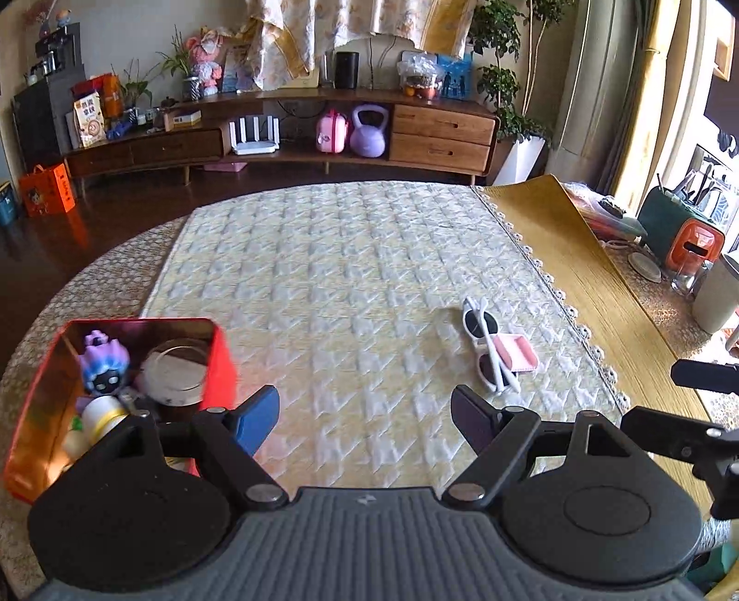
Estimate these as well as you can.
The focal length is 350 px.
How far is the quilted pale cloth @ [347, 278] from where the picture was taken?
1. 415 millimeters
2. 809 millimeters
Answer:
1.
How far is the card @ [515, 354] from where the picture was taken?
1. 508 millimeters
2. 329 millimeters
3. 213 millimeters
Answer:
2.
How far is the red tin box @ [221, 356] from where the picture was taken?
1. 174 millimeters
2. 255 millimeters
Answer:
2.
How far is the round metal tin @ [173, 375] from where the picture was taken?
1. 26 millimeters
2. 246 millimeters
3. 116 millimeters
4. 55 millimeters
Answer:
2.
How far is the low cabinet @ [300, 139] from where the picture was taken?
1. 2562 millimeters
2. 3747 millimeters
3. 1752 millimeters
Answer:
3.
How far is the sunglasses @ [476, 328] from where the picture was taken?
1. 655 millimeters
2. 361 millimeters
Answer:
2.
